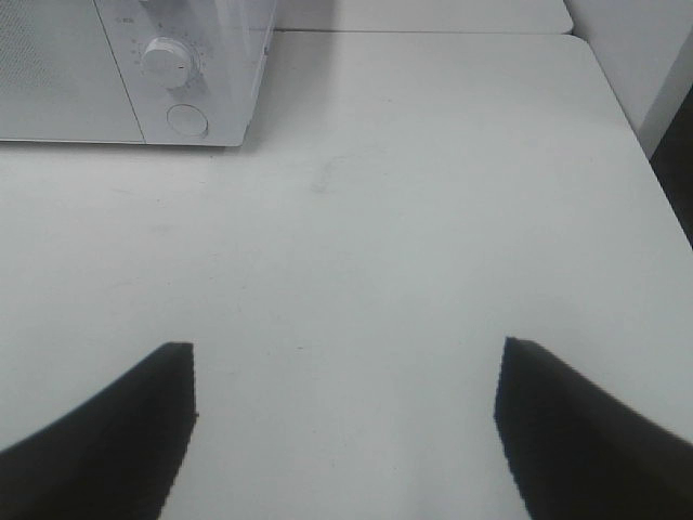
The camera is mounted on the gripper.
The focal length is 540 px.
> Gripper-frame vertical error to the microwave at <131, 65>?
Up 4.5 cm
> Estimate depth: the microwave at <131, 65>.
Approx. 45.5 cm
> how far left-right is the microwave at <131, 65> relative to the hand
Left 17.2 cm
